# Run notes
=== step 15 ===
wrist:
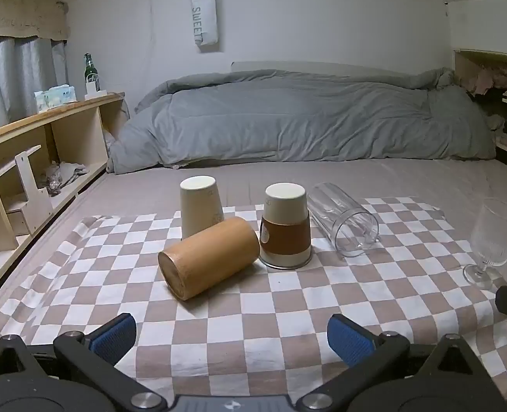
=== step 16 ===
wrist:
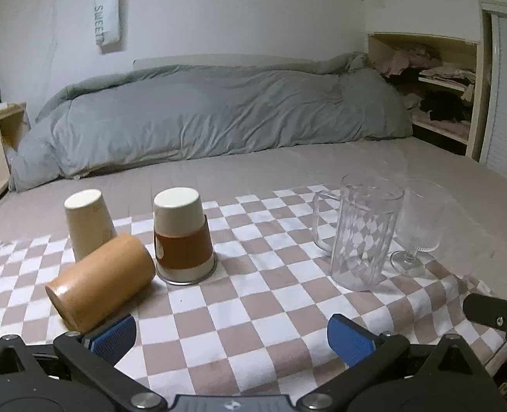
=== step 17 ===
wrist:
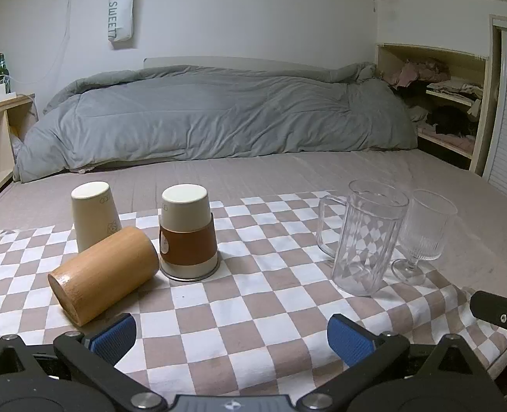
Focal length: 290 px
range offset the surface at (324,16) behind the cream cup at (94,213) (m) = 1.04
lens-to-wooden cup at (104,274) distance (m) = 0.27
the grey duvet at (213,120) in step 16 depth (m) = 1.06
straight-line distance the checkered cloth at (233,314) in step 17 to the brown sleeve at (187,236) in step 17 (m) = 0.10
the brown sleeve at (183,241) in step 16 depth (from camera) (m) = 0.33
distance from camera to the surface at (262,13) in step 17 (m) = 1.27
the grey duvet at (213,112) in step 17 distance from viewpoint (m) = 1.07
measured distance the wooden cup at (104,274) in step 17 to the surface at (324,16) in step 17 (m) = 1.70
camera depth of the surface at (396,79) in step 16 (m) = 1.45
